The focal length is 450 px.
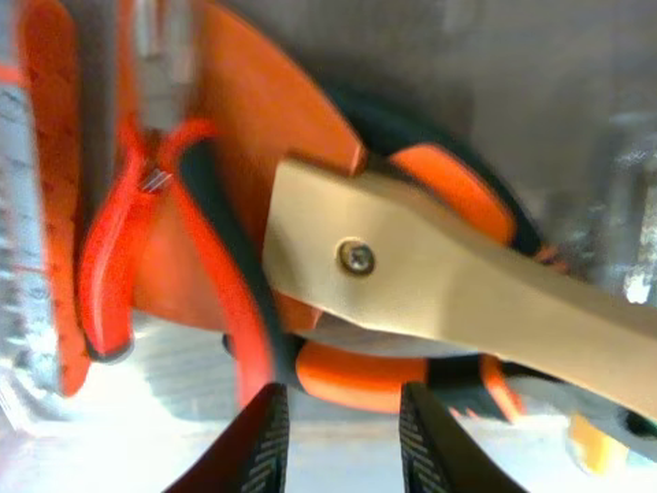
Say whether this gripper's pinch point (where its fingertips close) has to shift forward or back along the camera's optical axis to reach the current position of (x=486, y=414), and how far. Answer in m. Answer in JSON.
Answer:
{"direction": "forward", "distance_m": 0.028}

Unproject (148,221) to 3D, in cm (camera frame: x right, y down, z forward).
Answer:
(-5.0, -0.7, 12.6)

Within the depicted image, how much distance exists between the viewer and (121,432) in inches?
7.27

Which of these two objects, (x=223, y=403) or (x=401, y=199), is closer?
(x=401, y=199)

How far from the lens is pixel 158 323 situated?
160 millimetres

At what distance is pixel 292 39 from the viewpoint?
11.8 centimetres

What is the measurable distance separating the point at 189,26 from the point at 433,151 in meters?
0.067

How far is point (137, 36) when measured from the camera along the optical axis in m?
0.114

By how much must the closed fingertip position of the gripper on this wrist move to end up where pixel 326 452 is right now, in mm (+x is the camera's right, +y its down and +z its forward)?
(-4, 50, 86)

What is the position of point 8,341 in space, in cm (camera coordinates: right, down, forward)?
(-11.8, 3.5, 16.8)

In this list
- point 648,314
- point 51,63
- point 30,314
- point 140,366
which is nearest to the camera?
point 648,314

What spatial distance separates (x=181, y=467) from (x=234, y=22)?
175mm

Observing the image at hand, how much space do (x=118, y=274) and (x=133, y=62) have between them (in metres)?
0.059

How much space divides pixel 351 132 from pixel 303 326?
5.6cm

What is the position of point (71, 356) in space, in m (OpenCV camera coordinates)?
(-0.084, 0.036, 0.147)

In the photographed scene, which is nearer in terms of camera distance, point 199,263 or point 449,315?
point 449,315

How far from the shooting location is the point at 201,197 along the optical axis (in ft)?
0.369

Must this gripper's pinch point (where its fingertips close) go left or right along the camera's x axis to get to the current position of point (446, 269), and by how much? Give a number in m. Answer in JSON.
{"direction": "right", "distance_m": 0.023}

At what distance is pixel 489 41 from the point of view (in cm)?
11.4

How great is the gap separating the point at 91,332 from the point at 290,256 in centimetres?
7.4

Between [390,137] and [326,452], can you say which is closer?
[390,137]

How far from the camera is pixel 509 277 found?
0.094m

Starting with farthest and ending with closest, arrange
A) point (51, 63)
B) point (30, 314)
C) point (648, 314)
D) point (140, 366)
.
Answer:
point (140, 366)
point (30, 314)
point (51, 63)
point (648, 314)

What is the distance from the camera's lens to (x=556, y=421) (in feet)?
0.540

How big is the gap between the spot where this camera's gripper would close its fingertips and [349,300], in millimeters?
25

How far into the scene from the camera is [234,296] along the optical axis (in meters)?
0.121

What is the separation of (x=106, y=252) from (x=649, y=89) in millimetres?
156
